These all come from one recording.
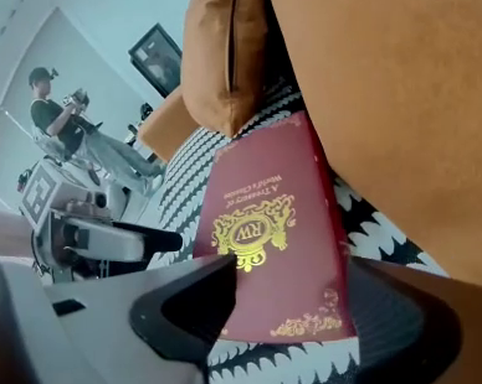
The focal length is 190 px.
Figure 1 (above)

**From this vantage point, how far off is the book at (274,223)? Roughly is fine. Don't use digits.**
One hundred eighty-four millimetres.

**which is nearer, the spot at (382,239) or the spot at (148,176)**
The spot at (382,239).

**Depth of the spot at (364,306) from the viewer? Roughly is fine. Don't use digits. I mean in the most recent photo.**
Sixty-six millimetres.

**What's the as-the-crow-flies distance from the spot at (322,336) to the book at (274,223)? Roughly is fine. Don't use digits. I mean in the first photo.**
One hundred six millimetres.

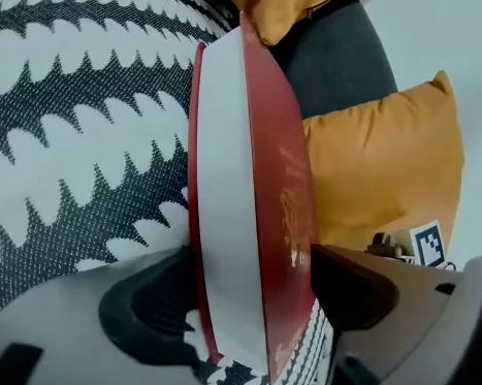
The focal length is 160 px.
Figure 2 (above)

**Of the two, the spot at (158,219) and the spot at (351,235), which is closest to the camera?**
The spot at (158,219).

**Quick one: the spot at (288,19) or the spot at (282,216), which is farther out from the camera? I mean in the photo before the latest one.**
The spot at (282,216).

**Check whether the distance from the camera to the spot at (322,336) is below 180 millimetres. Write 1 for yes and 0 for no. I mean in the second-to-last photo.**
1

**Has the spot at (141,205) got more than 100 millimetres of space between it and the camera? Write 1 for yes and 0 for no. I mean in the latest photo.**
0

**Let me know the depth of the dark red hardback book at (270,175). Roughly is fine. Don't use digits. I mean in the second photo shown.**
Eighty-one millimetres.

